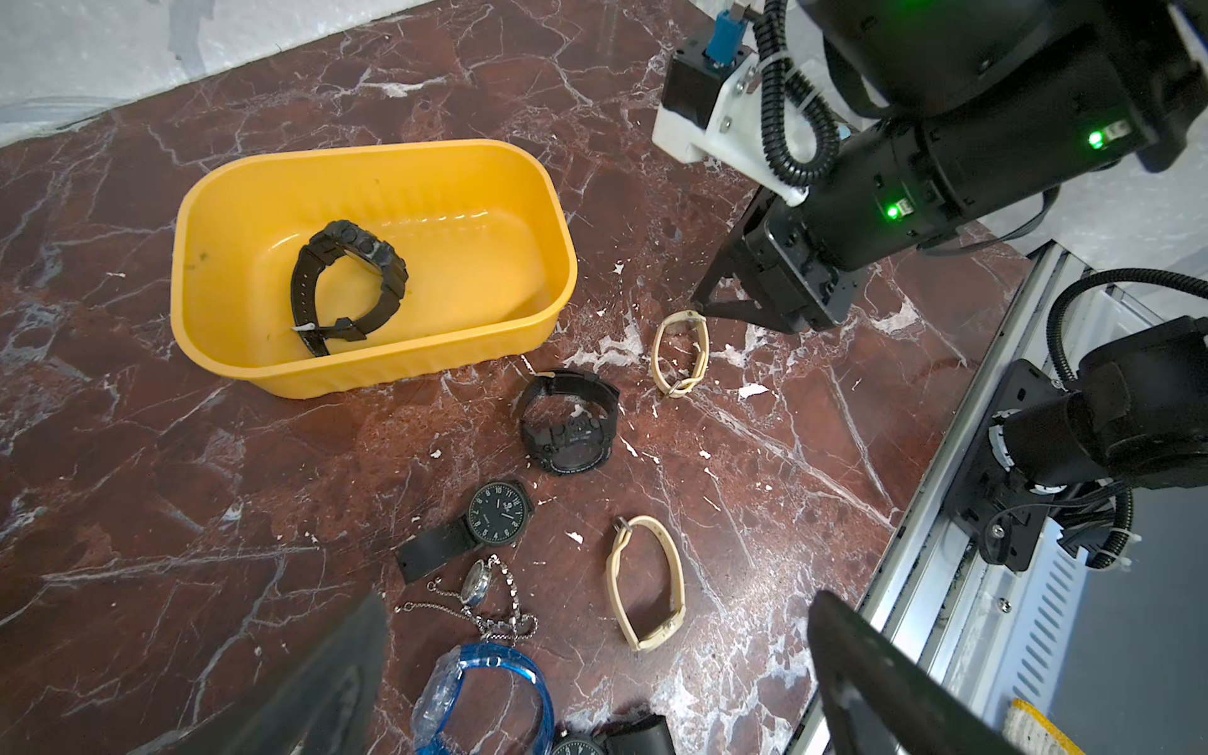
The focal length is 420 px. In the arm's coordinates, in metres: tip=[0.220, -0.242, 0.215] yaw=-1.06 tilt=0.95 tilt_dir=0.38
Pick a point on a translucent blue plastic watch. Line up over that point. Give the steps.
Translucent blue plastic watch: at (484, 654)
Spot straight below the gripper: (547, 608)
Offset right in the picture: about -0.035 m
Offset up in the picture: about -0.020 m
Picture right, in the arm's axes = (cos(yaw), sin(yaw)) = (cos(-1.06), sin(-1.06)) = (0.489, -0.872)
Picture up, in the arm's axes = (-sin(yaw), cos(yaw)) = (0.872, 0.489)
Move = offset right * picture right + offset up * picture up = -0.035 * (0.489, -0.872) + (-0.020) * (0.872, 0.489) = (-0.035, 0.021) m
New position = tip + move = (0.220, -0.242) + (-0.035, 0.021) = (0.185, -0.221) m
Distance to move = sqrt((-0.035)^2 + 0.021^2) = 0.041 m
Lined up before moving (within 0.02 m)? 0.041 >= 0.02, so no
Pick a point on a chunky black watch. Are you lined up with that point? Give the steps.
Chunky black watch: at (341, 240)
Spot straight below the gripper: (547, 608)
Offset right in the picture: about -0.158 m
Offset up in the picture: about 0.217 m
Picture right, in the arm's axes = (cos(yaw), sin(yaw)) = (cos(-1.06), sin(-1.06)) = (0.489, -0.872)
Picture up, in the arm's axes = (-sin(yaw), cos(yaw)) = (0.872, 0.489)
Move = offset right * picture right + offset up * picture up = -0.158 * (0.489, -0.872) + 0.217 * (0.872, 0.489) = (0.112, 0.244) m
New position = tip + move = (0.220, -0.242) + (0.112, 0.244) = (0.332, 0.002) m
Distance to move = sqrt(0.112^2 + 0.244^2) = 0.268 m
Lined up (within 0.02 m)? 0.268 >= 0.02, so no
